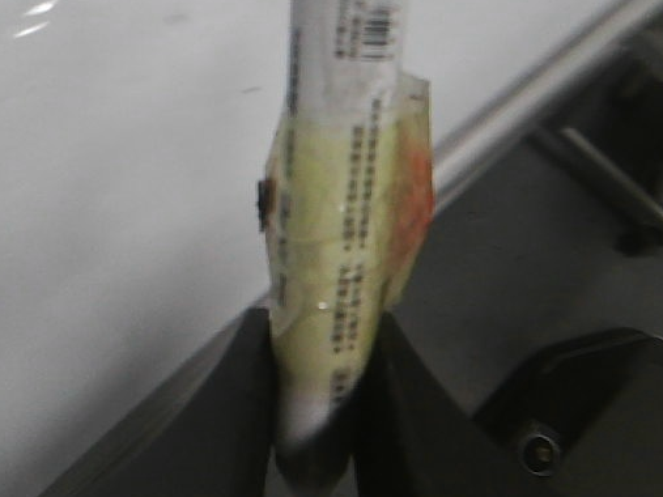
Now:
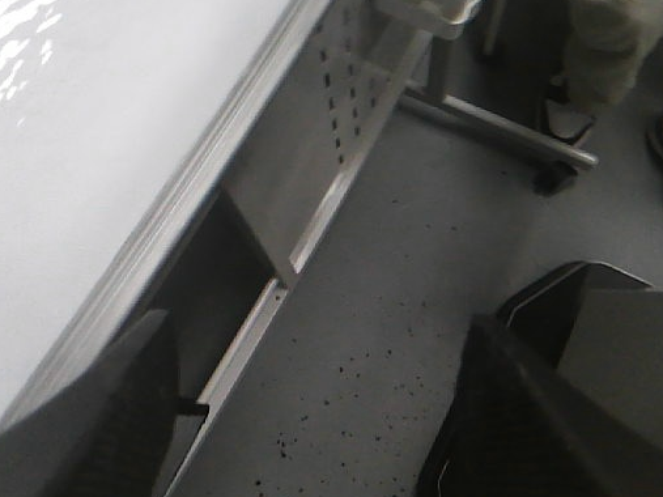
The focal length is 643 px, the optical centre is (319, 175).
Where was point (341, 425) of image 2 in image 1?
hidden
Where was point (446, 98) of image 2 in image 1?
[566, 130]
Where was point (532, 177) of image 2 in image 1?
[619, 233]
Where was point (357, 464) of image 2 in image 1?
hidden
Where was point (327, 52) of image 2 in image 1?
hidden
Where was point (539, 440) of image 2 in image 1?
on the gripper
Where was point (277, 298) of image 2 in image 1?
hidden
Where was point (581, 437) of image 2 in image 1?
on the gripper
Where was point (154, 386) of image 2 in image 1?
on the gripper
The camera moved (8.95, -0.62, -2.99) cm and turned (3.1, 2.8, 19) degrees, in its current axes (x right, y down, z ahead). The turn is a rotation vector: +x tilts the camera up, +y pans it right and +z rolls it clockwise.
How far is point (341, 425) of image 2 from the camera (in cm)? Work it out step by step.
Same point in image 1: hidden, so can't triangulate
Depth: about 104.0 cm
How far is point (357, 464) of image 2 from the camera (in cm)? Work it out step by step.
Same point in image 1: hidden, so can't triangulate
Depth: about 101.7 cm
